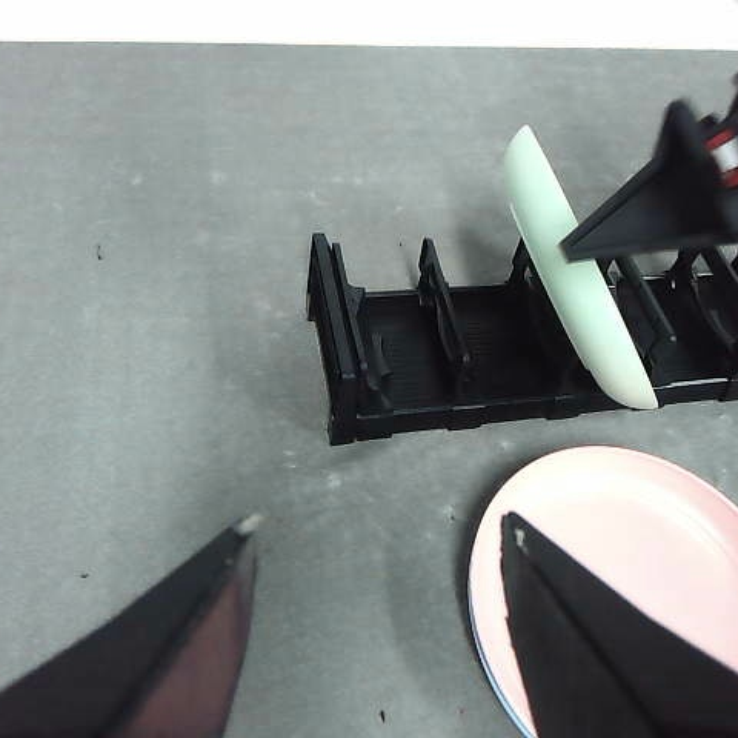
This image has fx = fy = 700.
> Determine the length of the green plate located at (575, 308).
6.8 inches
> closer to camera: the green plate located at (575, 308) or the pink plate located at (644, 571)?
the green plate
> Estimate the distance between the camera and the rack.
19.4 inches
